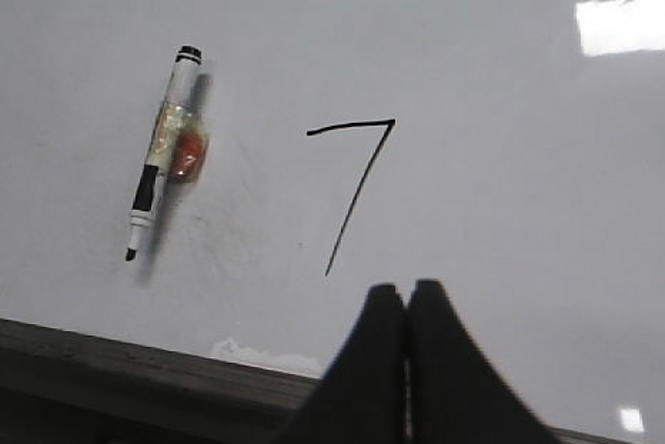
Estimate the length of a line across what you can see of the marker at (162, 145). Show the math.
True size ≈ 13.6 cm
Edges: (127, 260), (193, 47)
Apparent size = sqrt((193 - 127)^2 + (260 - 47)^2) = 223 px
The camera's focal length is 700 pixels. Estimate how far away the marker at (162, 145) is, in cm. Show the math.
Depth = focal length * true size / apparent size = 700 * 13.6 / 223 = 42.7 cm
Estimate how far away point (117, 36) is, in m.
0.516
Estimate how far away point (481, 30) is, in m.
0.395
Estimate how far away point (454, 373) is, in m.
0.083
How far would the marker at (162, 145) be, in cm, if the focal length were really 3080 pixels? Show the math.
Depth = focal length * true size / apparent size = 3080 * 13.6 / 223 = 187.8 cm
